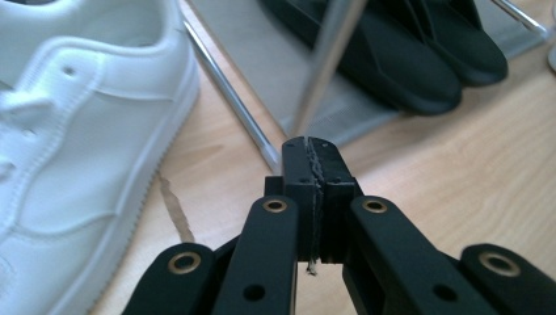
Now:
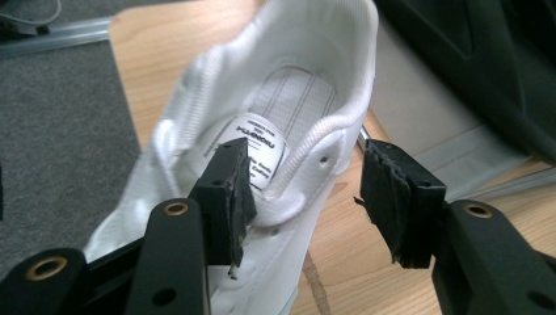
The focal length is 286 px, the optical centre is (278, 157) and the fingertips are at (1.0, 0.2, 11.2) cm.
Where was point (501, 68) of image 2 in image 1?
[354, 35]
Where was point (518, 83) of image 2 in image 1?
[368, 45]
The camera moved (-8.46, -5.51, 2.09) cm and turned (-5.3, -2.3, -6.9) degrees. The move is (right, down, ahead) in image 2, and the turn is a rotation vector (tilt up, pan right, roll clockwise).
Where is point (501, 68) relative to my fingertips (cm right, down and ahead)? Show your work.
Same point in image 1: (354, 35)
Lens distortion: small
With the camera's turn undone = (354, 35) rotated by (5.3, 2.3, 6.9) degrees = (387, 12)
Shift in x = 387 - 501 = -114 px
Pixels from centre = 387 - 278 = 109 px
Depth = (focal length · move right - pixels from centre · move ahead) / shift = (286 · (-8.46) - 109 · 2.09) / (-114) = (-2419.56 - 227.81) / (-114) = -2647.37 / (-114) = 23.2 cm
Right of the camera ≈ 18.4 cm
Down from the camera ≈ -7.3 cm
From the fingertips = (right, down, depth) - fingertips = (18.4, -7.3, 23.2) - (1.0, 0.2, 11.2) = (17.4, -7.5, 12.0) cm
Would the fingertips close on that exact spot? no
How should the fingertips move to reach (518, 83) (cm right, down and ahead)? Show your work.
Same point in image 1: (368, 45)
Lens distortion: small
With the camera's turn undone = (368, 45) rotated by (5.3, 2.3, 6.9) degrees = (400, 25)
Shift in x = 400 - 518 = -118 px
Pixels from centre = 400 - 278 = 122 px
Depth = (focal length · move right - pixels from centre · move ahead) / shift = (286 · (-8.46) - 122 · 2.09) / (-118) = (-2419.56 - 254.98) / (-118) = -2674.54 / (-118) = 22.7 cm
Right of the camera ≈ 19.3 cm
Down from the camera ≈ -6.0 cm
From the fingertips = (right, down, depth) - fingertips = (19.3, -6.0, 22.7) - (1.0, 0.2, 11.2) = (18.3, -6.2, 11.5) cm
Would the fingertips close on that exact spot? no
